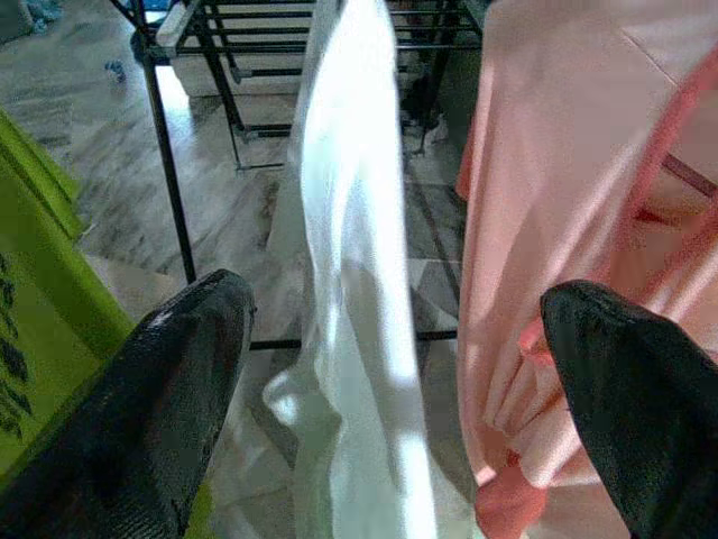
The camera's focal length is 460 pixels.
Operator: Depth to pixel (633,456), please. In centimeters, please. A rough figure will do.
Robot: 7 cm
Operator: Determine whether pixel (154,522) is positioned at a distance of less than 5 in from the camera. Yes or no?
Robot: yes
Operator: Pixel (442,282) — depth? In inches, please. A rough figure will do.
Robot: 40 in
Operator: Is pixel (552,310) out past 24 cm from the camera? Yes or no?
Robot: no
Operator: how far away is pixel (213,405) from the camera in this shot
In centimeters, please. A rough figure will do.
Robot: 8 cm
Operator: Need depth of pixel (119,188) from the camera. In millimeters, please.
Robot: 1270 mm
